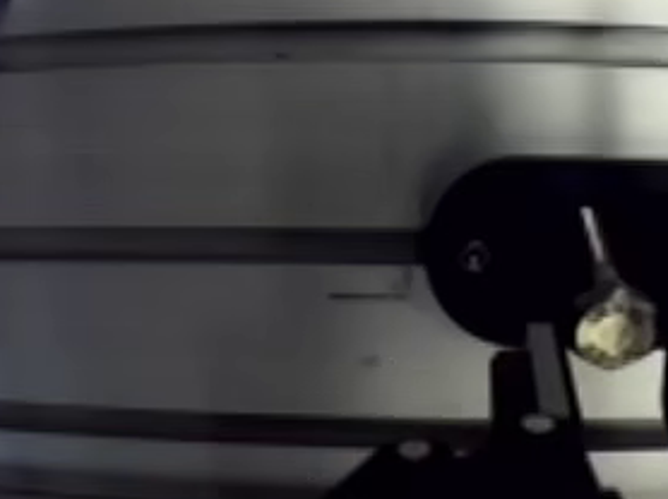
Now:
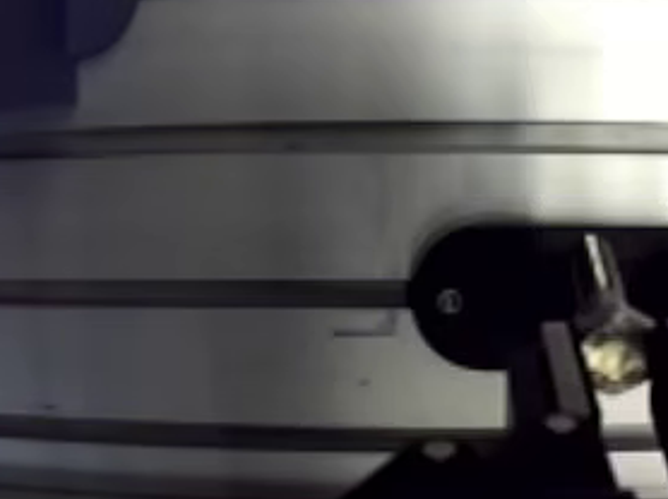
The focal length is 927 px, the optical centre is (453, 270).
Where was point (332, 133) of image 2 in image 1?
[331, 38]
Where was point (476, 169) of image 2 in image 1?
[512, 88]
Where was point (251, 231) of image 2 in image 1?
[225, 164]
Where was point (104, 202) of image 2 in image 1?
[43, 129]
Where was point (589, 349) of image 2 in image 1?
moved
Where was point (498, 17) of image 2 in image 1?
out of view
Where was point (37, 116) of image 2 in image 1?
out of view
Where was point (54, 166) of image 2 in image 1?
out of view
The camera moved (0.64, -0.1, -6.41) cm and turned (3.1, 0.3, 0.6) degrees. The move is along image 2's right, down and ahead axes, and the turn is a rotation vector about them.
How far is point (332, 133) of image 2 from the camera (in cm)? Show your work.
Same point in image 1: (331, 38)
Lens distortion: too large to triangulate
Estimated depth ≈ 28.4 cm
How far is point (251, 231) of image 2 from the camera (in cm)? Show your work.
Same point in image 1: (225, 164)
Lens distortion: small
With the camera's turn undone = (225, 164) rotated by (-3.1, -0.3, -0.6) degrees = (220, 217)
Shift in x = 220 − 251 = -31 px
Pixels from centre = 220 − 453 = -233 px
Depth = (focal length × move right − pixels from centre × move ahead) ÷ shift = (927 × 0.64 − (-233) × (-6.41)) ÷ (-31) = (593.28 − 1493.53) ÷ (-31) = -900.25 ÷ (-31) = 29.0 cm
